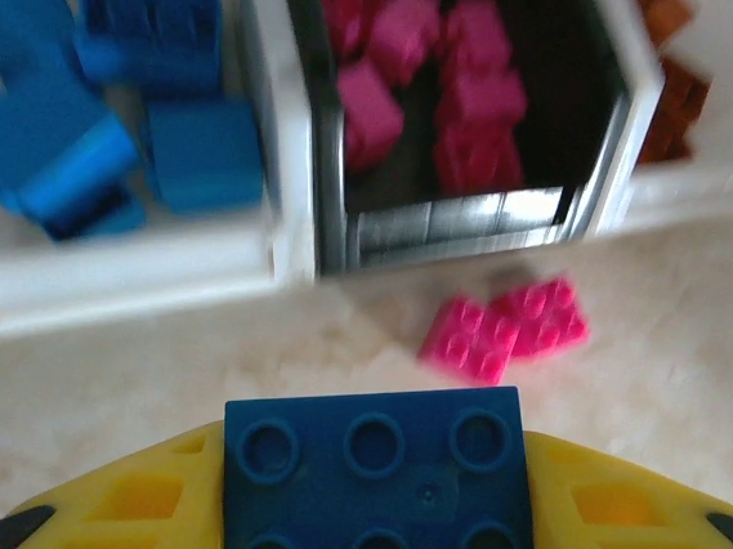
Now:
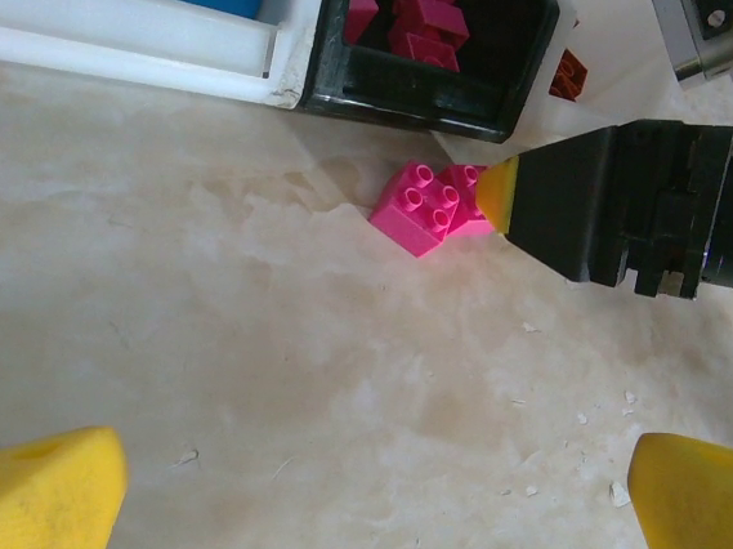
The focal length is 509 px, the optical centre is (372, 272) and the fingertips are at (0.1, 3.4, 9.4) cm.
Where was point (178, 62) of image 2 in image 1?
[182, 286]
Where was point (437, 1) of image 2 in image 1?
[482, 78]
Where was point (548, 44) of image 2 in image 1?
[623, 127]
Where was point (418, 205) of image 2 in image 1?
[462, 358]
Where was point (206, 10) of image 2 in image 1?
[197, 233]
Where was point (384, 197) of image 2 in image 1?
[430, 337]
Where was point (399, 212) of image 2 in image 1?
[443, 363]
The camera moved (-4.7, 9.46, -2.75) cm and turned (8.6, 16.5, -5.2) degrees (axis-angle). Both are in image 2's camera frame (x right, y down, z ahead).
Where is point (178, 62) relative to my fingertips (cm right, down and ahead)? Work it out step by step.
In image 1: (182, 286)
Lens distortion: small
Corrected for the turn = (182, 286) rotated by (-8.6, -16.5, 5.2) degrees = (-20, 345)
Parallax in y = 345 - 62 = 283 px
Pixels from centre = 345 - 272 = 73 px
Depth = (focal length * move down - pixels from centre * move ahead) / parallax = (509 * 9.46 - 73 * (-2.75)) / 283 = (4815.14 - (-200.75)) / 283 = 5015.89 / 283 = 17.7 cm
Right of the camera = (x - centre x) * depth / focal length = (178 - 372) * 17.7 / 509 = -6.7 cm
Down from the camera = (y - centre y) * depth / focal length = (62 - 272) * 17.7 / 509 = -7.3 cm
From the fingertips = (right, down, depth) - fingertips = (-6.7, -7.3, 17.7) - (0.1, 3.4, 9.4) = (-6.8, -10.7, 8.3) cm
Between the fingers? no
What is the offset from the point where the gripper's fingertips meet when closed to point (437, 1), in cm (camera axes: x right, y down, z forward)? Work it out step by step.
In image 1: (482, 78)
Lens distortion: small
Corrected for the turn = (482, 78) rotated by (-8.6, -16.5, 5.2) degrees = (345, 169)
Parallax in y = 169 - 1 = 168 px
Pixels from centre = 169 - 272 = -103 px
Depth = (focal length * move down - pixels from centre * move ahead) / parallax = (509 * 9.46 - (-103) * (-2.75)) / 168 = (4815.14 - 283.25) / 168 = 4531.89 / 168 = 27.0 cm
Right of the camera = (x - centre x) * depth / focal length = (437 - 372) * 27.0 / 509 = 3.4 cm
Down from the camera = (y - centre y) * depth / focal length = (1 - 272) * 27.0 / 509 = -14.4 cm
From the fingertips = (right, down, depth) - fingertips = (3.4, -14.4, 27.0) - (0.1, 3.4, 9.4) = (3.3, -17.8, 17.6) cm
Between the fingers? no
